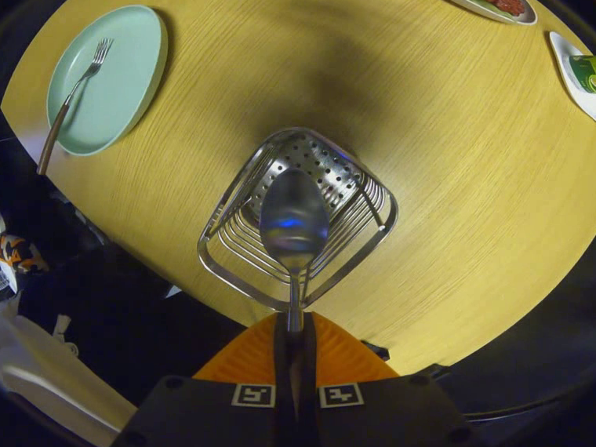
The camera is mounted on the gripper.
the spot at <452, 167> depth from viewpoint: 18.7 cm
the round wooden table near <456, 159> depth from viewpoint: 18.3 cm
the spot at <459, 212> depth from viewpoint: 20.2 cm
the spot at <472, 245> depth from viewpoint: 21.5 cm
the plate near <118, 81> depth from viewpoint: 17.4 cm
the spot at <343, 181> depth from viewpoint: 19.7 cm
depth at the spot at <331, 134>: 18.8 cm
